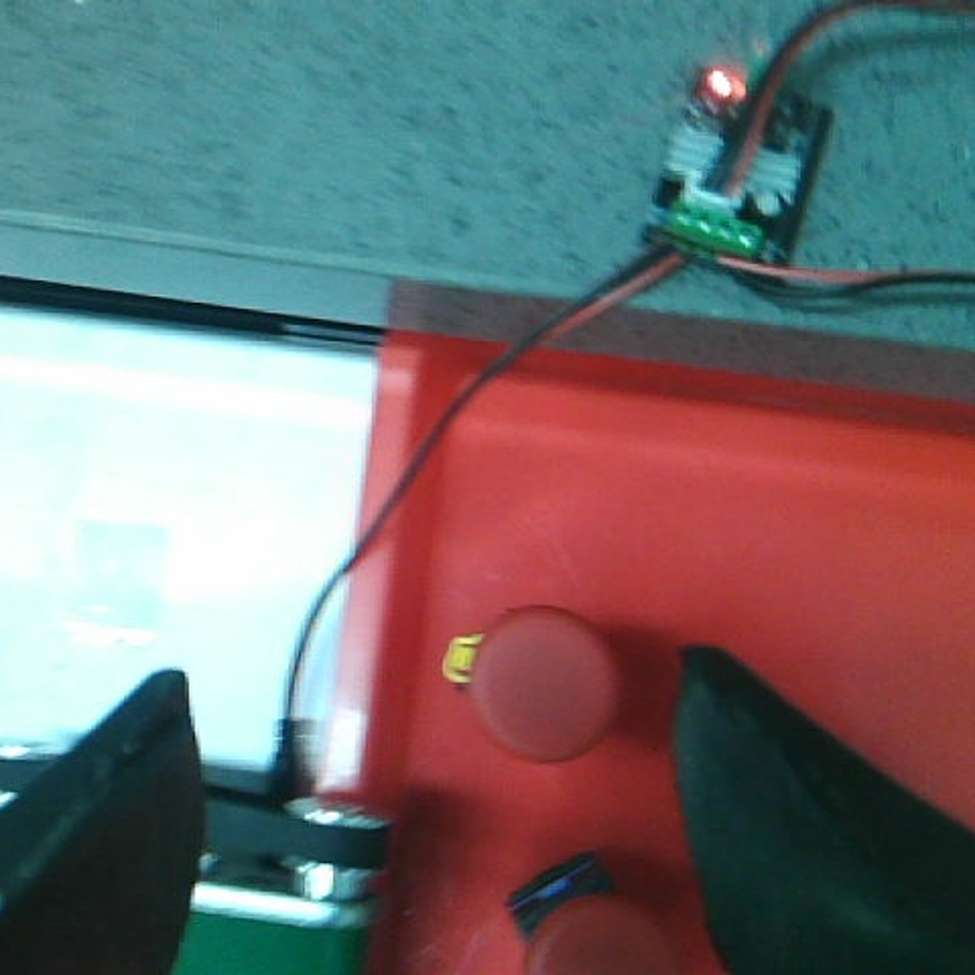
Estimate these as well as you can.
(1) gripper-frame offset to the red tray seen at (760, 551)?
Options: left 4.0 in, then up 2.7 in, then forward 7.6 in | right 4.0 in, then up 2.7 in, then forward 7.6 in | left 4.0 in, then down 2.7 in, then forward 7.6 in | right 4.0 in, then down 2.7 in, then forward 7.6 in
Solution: right 4.0 in, then down 2.7 in, then forward 7.6 in
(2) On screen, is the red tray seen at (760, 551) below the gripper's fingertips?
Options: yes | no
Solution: no
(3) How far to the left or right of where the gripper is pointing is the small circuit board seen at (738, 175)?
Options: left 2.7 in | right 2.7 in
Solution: right 2.7 in
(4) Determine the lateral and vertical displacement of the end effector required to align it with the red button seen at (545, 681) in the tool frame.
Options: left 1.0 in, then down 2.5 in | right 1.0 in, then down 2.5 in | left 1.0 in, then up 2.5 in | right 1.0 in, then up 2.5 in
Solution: right 1.0 in, then down 2.5 in
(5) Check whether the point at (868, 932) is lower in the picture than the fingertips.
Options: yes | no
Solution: yes
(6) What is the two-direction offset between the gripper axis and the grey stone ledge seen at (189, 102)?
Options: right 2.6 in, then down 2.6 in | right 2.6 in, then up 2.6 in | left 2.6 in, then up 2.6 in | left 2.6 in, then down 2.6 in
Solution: left 2.6 in, then up 2.6 in
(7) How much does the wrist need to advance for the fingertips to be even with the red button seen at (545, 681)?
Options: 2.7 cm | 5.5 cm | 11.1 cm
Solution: 11.1 cm
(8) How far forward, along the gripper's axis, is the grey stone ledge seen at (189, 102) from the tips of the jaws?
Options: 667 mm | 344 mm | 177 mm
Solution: 177 mm
